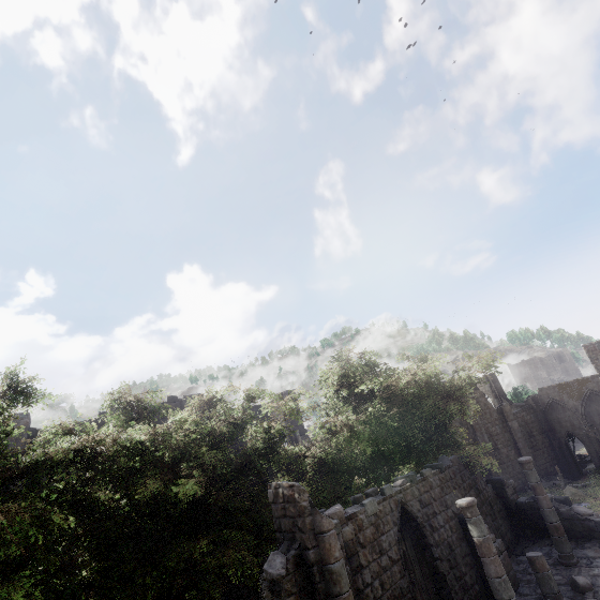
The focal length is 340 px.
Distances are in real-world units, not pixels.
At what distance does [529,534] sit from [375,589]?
12.3m

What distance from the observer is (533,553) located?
12642 millimetres

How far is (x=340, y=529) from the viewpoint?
9.91m

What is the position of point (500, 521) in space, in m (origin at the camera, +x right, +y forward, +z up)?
(9.80, 16.94, -10.76)

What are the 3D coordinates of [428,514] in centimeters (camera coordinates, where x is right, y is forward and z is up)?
(492, 1336, -822)

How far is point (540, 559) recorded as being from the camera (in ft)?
40.4

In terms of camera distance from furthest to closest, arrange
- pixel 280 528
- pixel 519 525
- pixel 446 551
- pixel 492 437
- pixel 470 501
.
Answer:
pixel 492 437, pixel 519 525, pixel 446 551, pixel 470 501, pixel 280 528

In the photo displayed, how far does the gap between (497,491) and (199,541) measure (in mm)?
15488

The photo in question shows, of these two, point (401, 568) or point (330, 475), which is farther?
point (330, 475)

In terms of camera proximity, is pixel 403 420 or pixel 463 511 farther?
pixel 403 420

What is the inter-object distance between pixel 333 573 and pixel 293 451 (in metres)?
8.08

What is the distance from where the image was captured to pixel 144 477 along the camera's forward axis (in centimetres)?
1039

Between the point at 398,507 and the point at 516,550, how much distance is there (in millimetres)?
9230

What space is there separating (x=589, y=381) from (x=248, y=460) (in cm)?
4468

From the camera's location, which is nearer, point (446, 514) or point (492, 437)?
point (446, 514)

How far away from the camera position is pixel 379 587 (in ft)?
34.1

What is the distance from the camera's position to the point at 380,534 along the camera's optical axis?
11304mm

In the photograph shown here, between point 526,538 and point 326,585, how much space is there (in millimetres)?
14534

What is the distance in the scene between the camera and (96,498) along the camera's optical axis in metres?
10.6

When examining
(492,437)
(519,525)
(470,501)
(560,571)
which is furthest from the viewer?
(492,437)

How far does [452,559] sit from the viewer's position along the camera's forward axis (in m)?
13.1

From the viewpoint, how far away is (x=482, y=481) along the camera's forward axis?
683 inches

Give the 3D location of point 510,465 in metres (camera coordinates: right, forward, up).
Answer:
(23.64, 38.73, -18.53)
